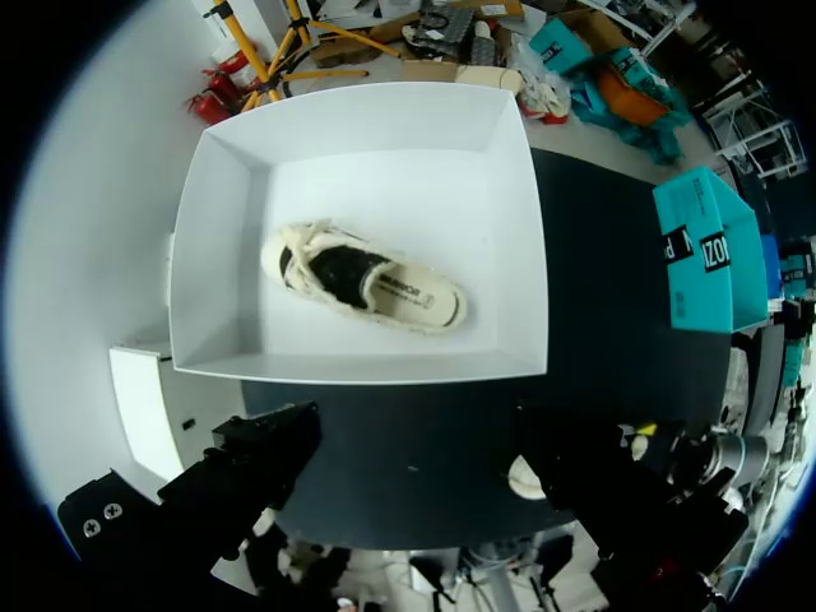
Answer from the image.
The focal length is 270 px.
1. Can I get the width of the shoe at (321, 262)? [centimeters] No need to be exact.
8 centimeters
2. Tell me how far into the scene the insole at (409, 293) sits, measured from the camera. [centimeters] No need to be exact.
31 centimeters
